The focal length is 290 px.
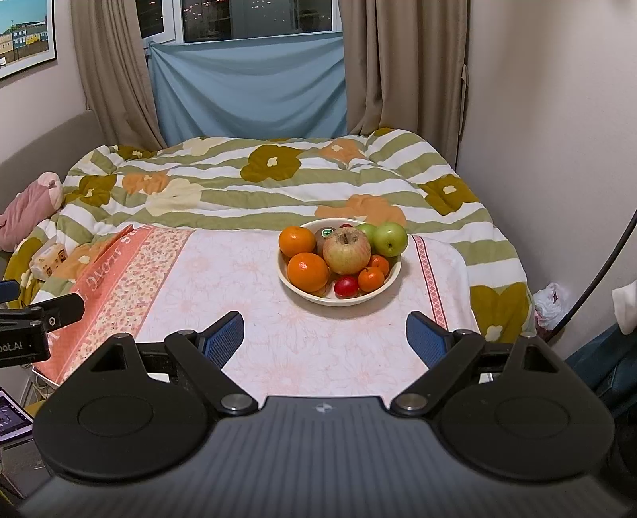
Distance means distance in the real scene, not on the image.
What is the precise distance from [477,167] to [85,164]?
1963mm

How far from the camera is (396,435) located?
4.7cm

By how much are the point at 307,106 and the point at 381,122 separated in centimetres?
47.7

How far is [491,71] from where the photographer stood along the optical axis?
1.001m

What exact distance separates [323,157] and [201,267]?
76.6 cm

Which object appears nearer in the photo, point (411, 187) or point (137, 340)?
point (137, 340)

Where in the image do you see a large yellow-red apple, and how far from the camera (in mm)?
[346, 251], 420 mm

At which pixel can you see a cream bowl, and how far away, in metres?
[337,301], 0.398 metres

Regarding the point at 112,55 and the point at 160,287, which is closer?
the point at 160,287

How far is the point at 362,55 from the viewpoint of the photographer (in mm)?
1173

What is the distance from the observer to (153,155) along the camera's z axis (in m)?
1.448

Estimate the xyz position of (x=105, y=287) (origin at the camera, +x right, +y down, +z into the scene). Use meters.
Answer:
(-0.416, 0.081, 0.456)

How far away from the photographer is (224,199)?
1.007 metres

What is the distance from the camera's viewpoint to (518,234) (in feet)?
3.301

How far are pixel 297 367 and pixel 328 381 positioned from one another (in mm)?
44

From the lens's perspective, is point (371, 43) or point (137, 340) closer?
point (137, 340)

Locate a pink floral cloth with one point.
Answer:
(239, 279)

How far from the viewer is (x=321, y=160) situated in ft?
3.605

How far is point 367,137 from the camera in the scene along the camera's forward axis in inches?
56.73

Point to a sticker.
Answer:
(327, 232)

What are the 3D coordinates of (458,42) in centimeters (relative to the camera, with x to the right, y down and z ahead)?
(68.2, -100.8, 110.9)
